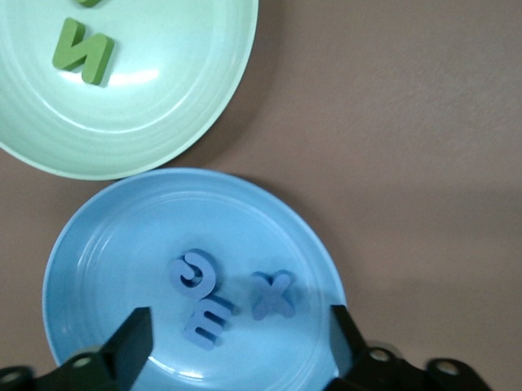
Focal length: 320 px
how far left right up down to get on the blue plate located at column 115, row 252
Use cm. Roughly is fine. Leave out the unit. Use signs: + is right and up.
-9, +1
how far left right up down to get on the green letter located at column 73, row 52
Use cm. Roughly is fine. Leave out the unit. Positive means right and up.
-11, +15
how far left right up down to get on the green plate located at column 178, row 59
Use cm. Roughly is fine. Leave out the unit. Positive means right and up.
-4, +14
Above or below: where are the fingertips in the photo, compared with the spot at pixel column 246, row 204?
below
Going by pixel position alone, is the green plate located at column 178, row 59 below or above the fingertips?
above
